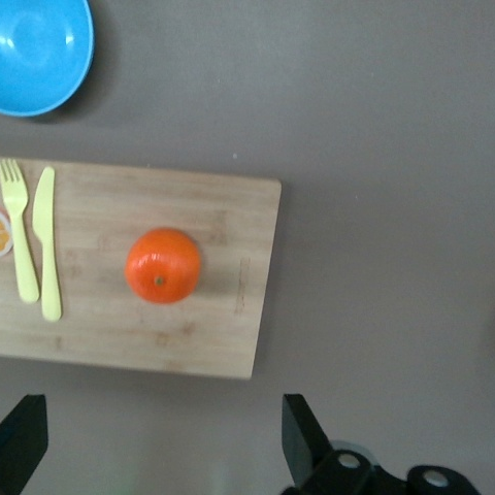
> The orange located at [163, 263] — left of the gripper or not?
Yes.
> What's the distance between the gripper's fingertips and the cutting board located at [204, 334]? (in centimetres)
The gap is 30.0cm.
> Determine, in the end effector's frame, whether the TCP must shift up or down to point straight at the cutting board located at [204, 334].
Shift down.
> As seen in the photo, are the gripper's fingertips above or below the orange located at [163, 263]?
In the photo, the gripper's fingertips are below the orange located at [163, 263].
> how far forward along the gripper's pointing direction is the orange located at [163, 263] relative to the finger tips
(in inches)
Close to 8.4in.
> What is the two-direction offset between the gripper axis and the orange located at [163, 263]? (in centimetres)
Shift 1.6cm left and 3.3cm up.
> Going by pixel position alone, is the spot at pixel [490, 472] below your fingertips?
Yes.
